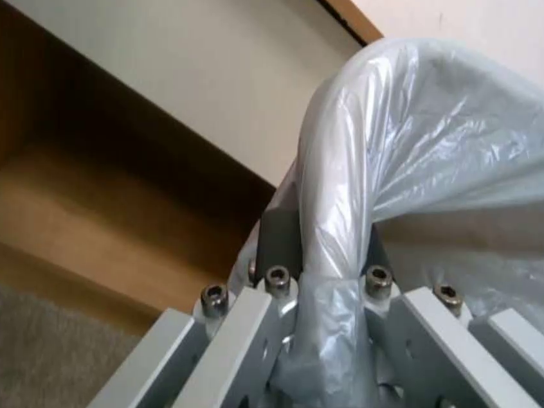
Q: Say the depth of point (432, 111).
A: Roughly 14.1 centimeters.
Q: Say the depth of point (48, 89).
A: Roughly 45.4 centimeters.
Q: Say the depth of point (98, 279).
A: Roughly 40.3 centimeters.
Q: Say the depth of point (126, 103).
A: Roughly 57.7 centimeters.
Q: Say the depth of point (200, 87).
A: Roughly 29.7 centimeters.
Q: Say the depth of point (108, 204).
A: Roughly 47.7 centimeters.
